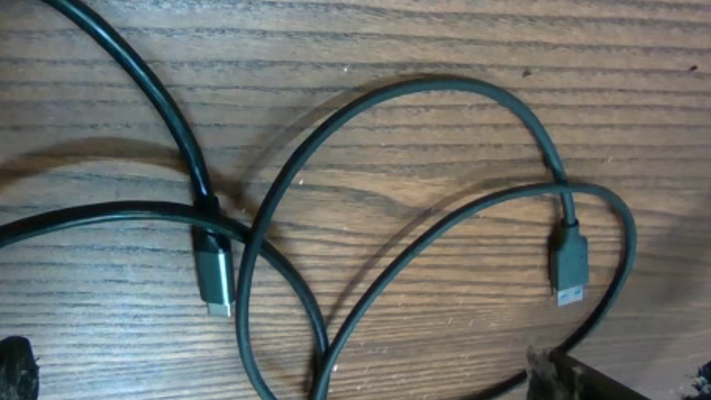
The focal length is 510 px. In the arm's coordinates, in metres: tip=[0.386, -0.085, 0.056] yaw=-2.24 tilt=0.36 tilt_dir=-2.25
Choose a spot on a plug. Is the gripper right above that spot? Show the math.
Plug: pixel (571, 249)
Spot straight below the gripper: (216, 230)
Gap right in the image ≈ 0.146 m
Gap up in the image ≈ -0.039 m
Image right, in the arm's axes = (cos(yaw), sin(yaw)) = (cos(-2.24), sin(-2.24)) = (-0.620, -0.784)
Image up, in the arm's axes = (-sin(yaw), cos(yaw)) = (0.784, -0.620)
Move = gap right * image right + gap up * image up = 0.146 * (-0.620, -0.784) + (-0.039) * (0.784, -0.620) = (-0.121, -0.090) m
Target = tip + move = (0.386, -0.085) + (-0.121, -0.090) = (0.265, -0.175) m
Length of the move = sqrt((-0.121)^2 + (-0.090)^2) = 0.151 m
Lined up (within 0.02 m)? 0.151 >= 0.02, so no
